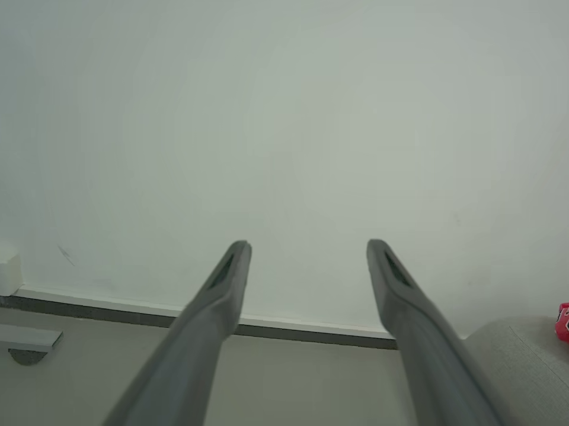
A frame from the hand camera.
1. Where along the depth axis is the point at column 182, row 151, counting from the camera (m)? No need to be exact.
0.58m
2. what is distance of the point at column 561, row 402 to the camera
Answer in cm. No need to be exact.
38cm
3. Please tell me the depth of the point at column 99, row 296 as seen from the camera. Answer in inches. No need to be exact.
27in
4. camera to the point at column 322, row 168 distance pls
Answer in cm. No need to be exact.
61cm
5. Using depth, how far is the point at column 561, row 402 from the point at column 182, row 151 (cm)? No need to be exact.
77cm
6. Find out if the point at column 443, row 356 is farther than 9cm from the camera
No
